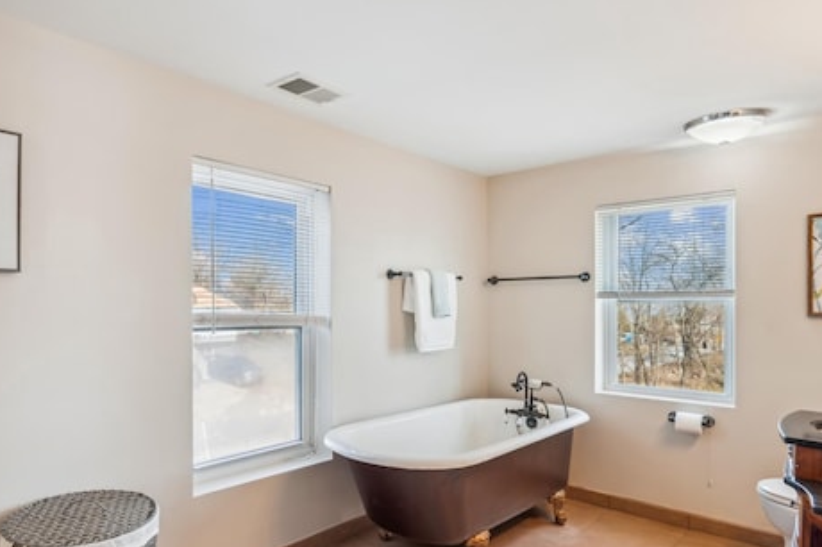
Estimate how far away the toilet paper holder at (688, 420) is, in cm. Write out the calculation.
Edge pixels: (667, 419), (714, 425)
True size ≈ 27.1 cm
Size in the image = √((714 - 667)² + (425 - 419)²) = 47 px
Focal length ≈ 540 px
Depth = focal length · true size / size in the image = 540 · 27.1 / 47 = 311.4 cm
